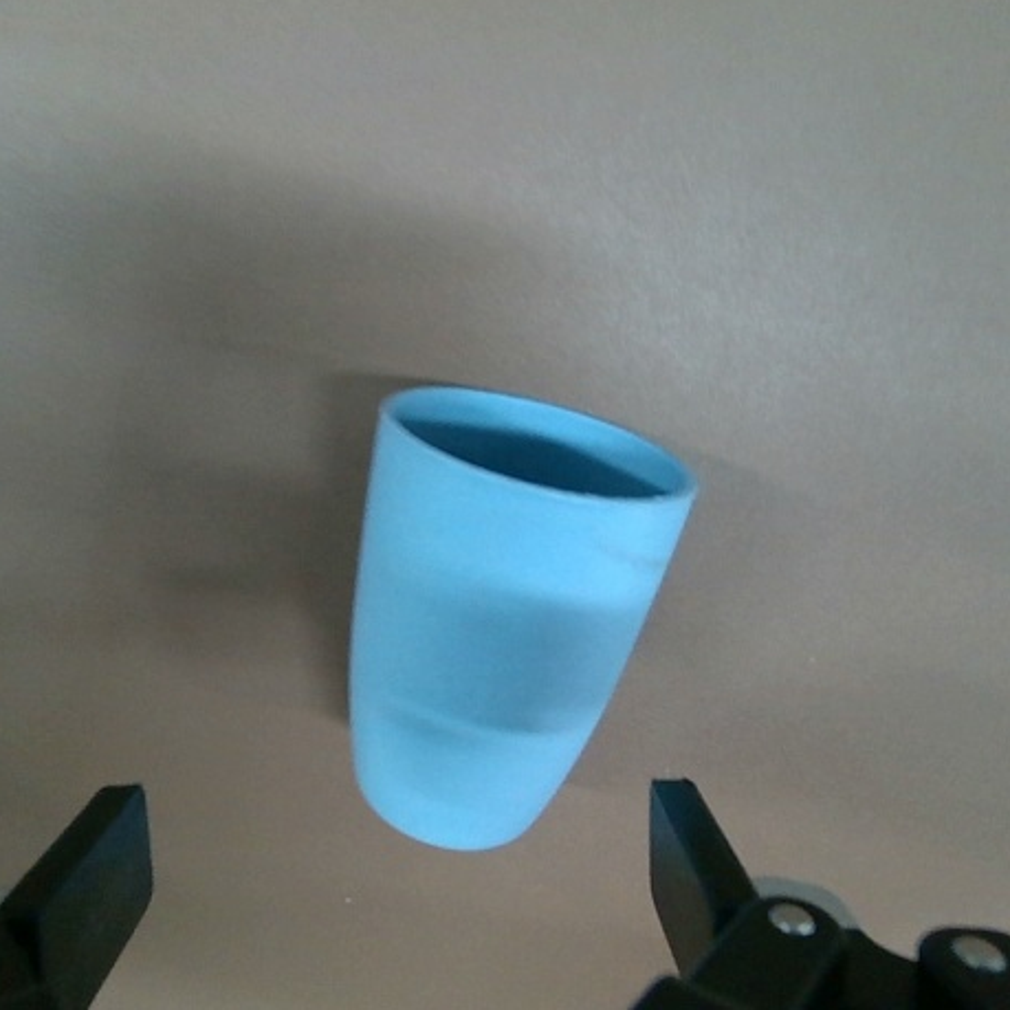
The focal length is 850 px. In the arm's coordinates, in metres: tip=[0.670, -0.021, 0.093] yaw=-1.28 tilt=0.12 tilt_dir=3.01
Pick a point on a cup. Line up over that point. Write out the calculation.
Cup: pixel (507, 617)
Where the gripper would land: (414, 713)
Offset right in the image ≈ 0.021 m
Offset up in the image ≈ 0.027 m
Image right, in the arm's axes = (cos(yaw), sin(yaw)) = (cos(-1.28), sin(-1.28)) = (0.287, -0.958)
Image up, in the arm's axes = (-sin(yaw), cos(yaw)) = (0.958, 0.287)
Move = offset right × image right + offset up × image up = 0.021 × (0.287, -0.958) + 0.027 × (0.958, 0.287) = (0.032, -0.012) m
Target = tip + move = (0.670, -0.021) + (0.032, -0.012) = (0.702, -0.033) m
Length of the move = √(0.032² + (-0.012)²) = 0.034 m
Already lined up (within 0.02 m)? 0.034 ≥ 0.02, so no
